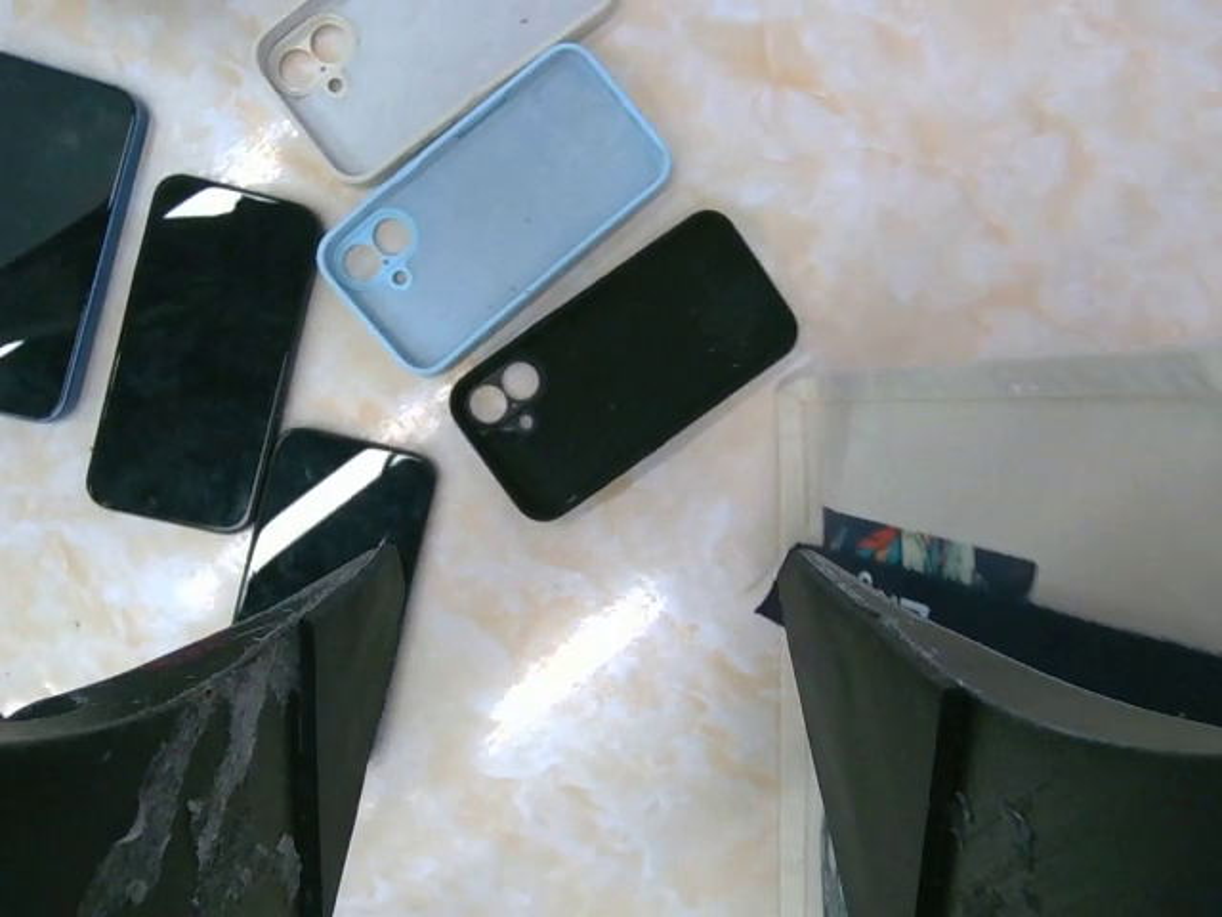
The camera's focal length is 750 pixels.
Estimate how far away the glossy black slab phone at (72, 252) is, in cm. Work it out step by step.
Real span ≈ 13.8 cm
Edges: (72, 75), (72, 404)
Apparent span = 404 - 75 = 329 px
Distance = focal length × real span / apparent span = 750 × 13.8 / 329 = 31.5 cm
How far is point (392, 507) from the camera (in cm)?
33.1
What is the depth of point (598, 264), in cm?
33.9
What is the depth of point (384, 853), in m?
0.343
